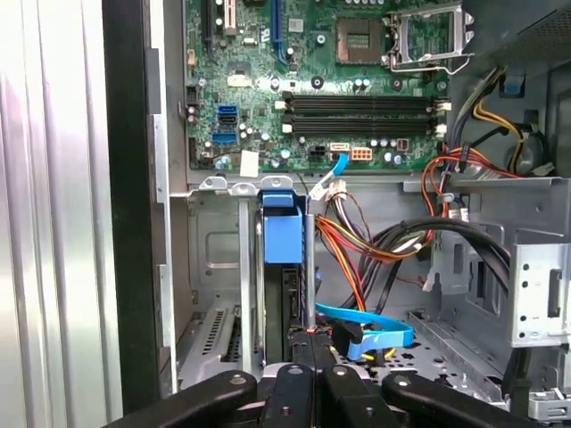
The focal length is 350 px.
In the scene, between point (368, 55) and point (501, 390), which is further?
point (368, 55)

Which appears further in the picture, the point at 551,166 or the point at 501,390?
the point at 551,166

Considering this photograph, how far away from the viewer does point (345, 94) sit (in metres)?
0.33

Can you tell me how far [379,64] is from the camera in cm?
33.1

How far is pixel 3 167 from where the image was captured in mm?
336

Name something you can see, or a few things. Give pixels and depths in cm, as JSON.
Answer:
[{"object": "disk", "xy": [284, 235], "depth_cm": 19.6}]

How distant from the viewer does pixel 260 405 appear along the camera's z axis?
10.5cm

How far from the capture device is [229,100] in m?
0.33

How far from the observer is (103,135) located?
339mm

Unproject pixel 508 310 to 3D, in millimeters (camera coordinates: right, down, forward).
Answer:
(132, 55, 206)

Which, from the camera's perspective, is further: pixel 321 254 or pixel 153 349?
pixel 321 254

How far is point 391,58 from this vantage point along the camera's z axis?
32.8cm

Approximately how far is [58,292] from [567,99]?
528mm

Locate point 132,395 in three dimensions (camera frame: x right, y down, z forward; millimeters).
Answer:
(-79, 92, 182)

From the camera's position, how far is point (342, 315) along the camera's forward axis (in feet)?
0.83

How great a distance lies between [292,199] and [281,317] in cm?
7.0

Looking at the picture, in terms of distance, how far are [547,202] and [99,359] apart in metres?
0.41

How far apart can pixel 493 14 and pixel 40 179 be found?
429 millimetres
